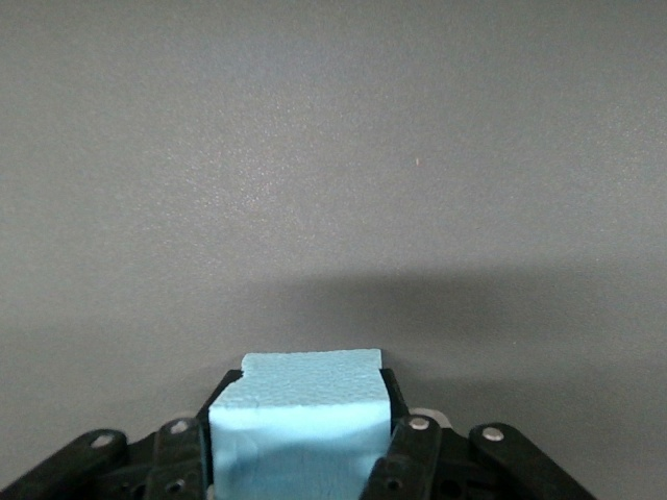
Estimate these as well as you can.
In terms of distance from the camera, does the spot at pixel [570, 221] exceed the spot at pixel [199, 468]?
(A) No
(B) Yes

B

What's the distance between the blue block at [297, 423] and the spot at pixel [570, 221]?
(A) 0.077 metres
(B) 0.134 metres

B

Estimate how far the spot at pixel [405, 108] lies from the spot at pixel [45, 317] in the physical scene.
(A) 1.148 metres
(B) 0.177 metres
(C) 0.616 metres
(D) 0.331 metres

B

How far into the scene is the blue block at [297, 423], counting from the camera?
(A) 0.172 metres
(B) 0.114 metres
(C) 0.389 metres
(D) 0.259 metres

B

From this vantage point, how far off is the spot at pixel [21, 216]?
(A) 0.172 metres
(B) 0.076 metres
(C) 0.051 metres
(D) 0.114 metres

A

